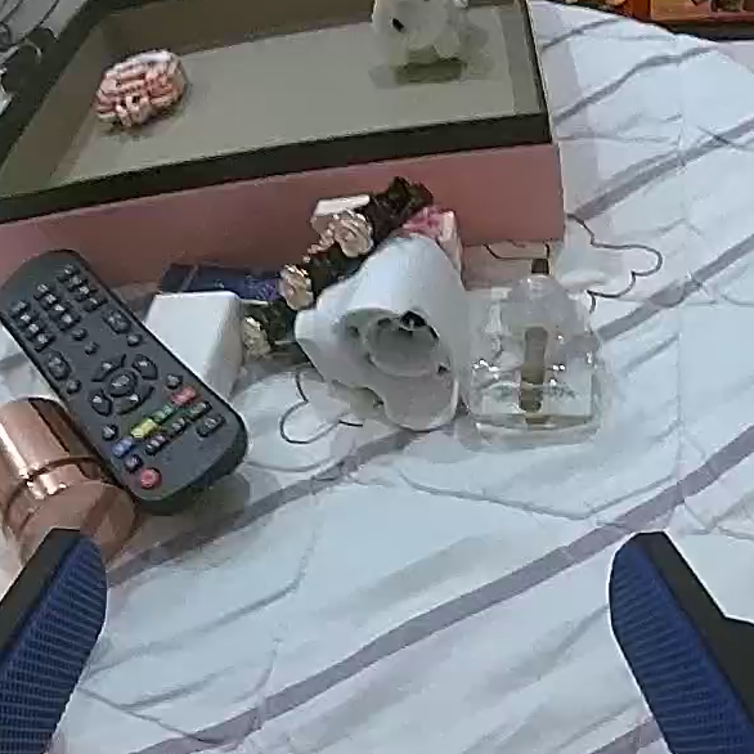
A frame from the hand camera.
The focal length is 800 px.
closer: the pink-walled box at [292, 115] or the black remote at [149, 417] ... The black remote.
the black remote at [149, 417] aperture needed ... 0.042 m.
